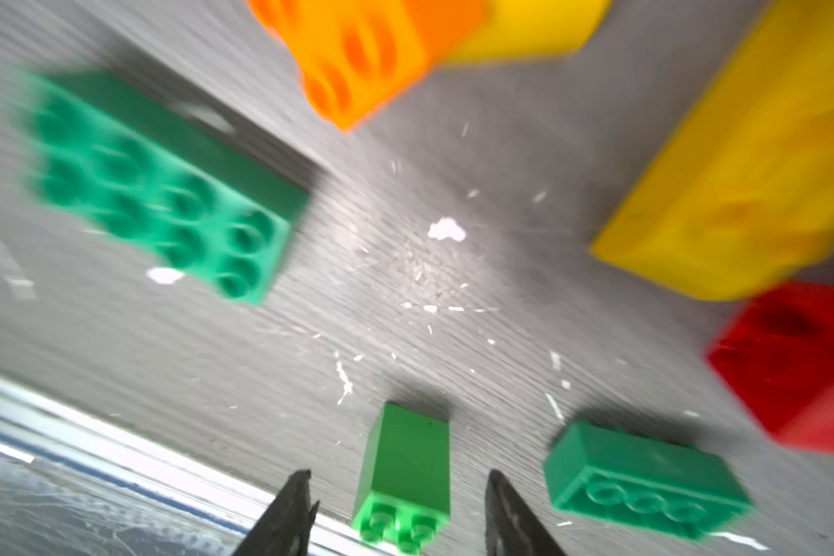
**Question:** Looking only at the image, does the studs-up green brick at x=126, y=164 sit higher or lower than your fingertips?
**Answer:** The studs-up green brick at x=126, y=164 is higher in the image.

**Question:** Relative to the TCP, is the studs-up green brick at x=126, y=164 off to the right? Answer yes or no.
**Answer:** No

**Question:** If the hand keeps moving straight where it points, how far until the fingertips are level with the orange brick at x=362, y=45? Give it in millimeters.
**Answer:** 9 mm along the approach axis.

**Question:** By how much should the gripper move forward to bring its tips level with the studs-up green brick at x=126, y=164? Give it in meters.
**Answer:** Approx. 0.030 m.

